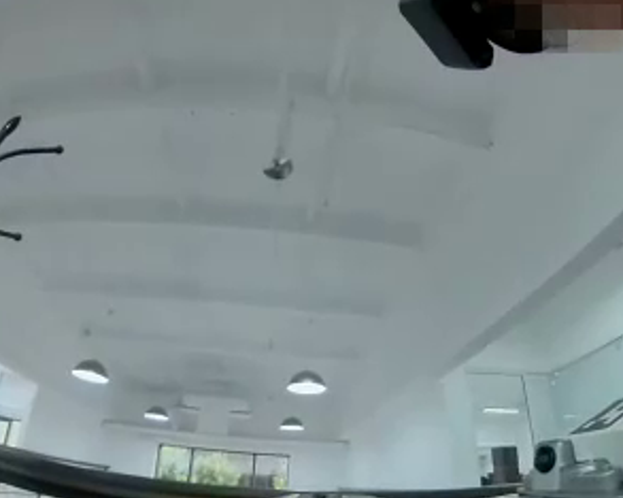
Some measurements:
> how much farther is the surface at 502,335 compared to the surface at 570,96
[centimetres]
78
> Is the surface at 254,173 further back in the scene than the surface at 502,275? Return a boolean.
true
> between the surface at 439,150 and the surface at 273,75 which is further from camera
surface at 439,150
